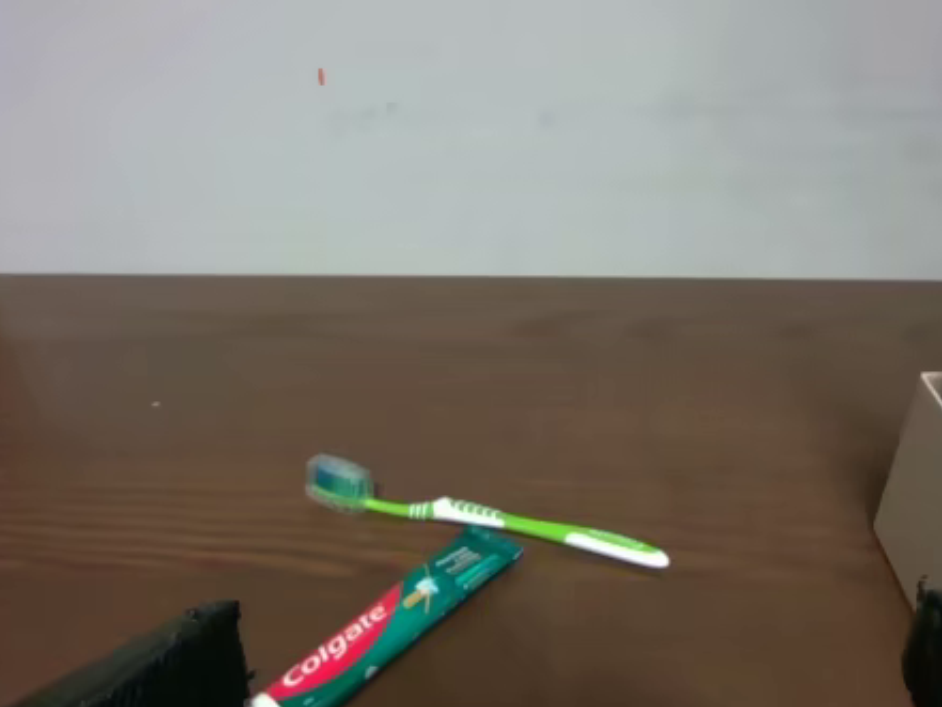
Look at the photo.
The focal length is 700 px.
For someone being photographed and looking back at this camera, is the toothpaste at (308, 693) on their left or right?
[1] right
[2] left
[1] right
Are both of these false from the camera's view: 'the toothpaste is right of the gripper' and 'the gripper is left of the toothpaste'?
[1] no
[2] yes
[2] yes
